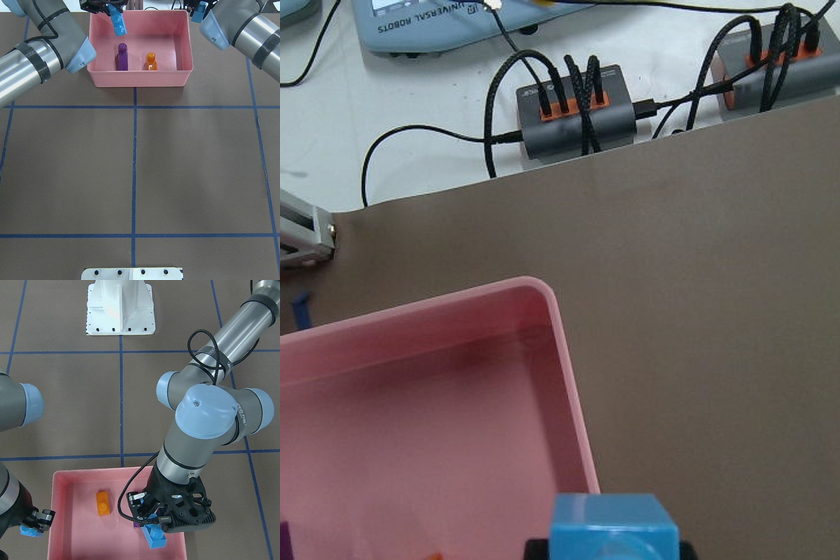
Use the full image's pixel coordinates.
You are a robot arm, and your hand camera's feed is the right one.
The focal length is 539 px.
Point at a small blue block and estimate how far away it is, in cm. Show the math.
Location: (613, 524)
Opposite edges: (551, 526), (676, 526)
Size in pixels = 676 - 551 = 125 px
Physical size ≈ 2.9 cm
Depth = focal length × physical size / size in pixels = 539 × 2.9 / 125 = 12.5 cm
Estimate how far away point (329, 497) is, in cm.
33.8
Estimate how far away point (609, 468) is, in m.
0.324
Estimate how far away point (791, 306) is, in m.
0.331
